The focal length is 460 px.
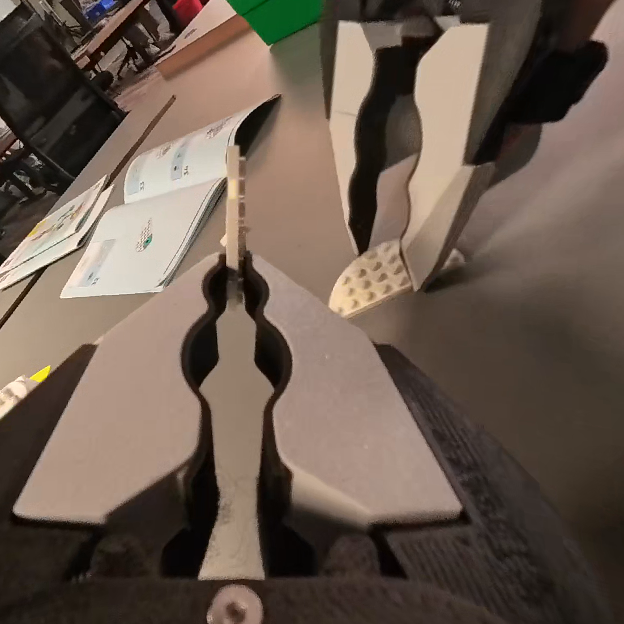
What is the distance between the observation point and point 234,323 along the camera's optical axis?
0.866ft

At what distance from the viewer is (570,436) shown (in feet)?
0.50

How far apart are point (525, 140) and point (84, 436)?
0.20 metres

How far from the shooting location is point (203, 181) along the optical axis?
0.41m

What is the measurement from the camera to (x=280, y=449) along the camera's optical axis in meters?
0.07

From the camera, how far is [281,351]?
0.326 feet

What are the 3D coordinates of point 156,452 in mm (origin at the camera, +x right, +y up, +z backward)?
(-25, -22, -70)

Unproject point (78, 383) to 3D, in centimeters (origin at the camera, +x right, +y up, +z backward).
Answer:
(-4.4, -1.3, -8.0)

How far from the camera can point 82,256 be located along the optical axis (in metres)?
0.47

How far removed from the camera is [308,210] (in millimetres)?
298

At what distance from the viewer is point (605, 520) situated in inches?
5.38

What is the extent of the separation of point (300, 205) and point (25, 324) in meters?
0.32

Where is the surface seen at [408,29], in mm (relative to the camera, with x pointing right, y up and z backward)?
(36, 112, -186)

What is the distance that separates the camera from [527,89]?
0.16 m
